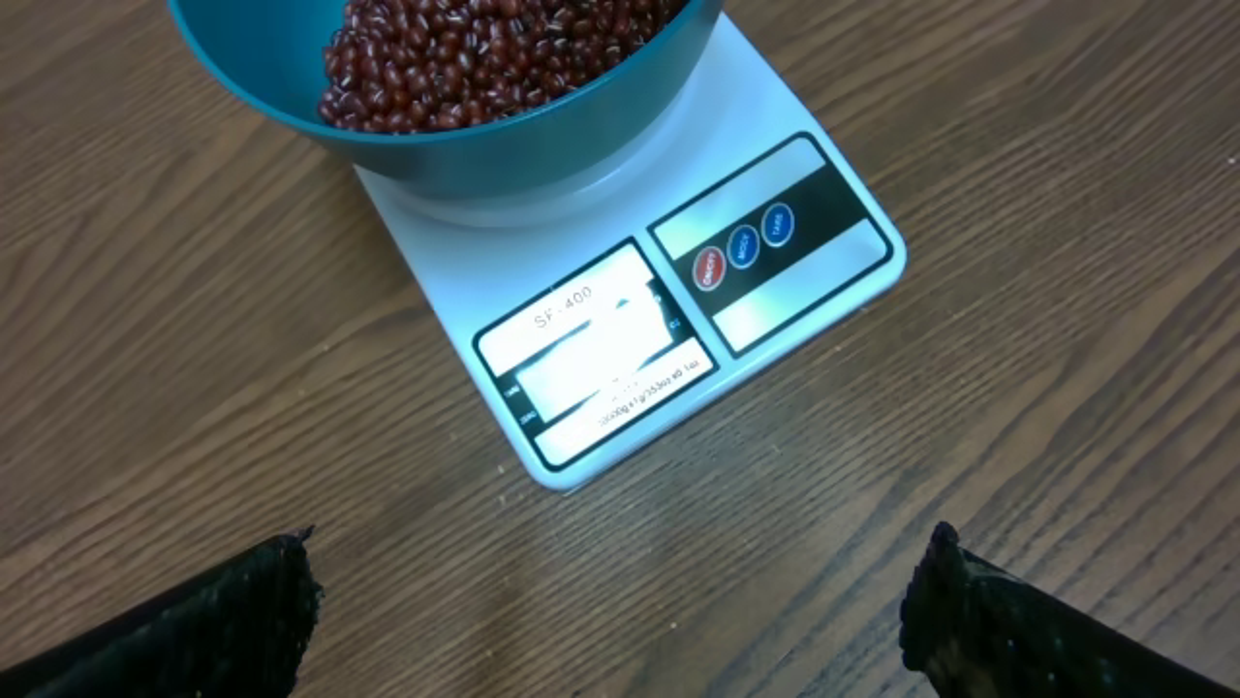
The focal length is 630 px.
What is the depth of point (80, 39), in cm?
30.2
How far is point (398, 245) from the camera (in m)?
0.23
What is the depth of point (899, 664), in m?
0.20
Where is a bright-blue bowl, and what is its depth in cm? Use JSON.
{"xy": [256, 39], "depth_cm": 19.0}
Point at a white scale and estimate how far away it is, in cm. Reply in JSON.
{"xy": [626, 284], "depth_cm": 21.9}
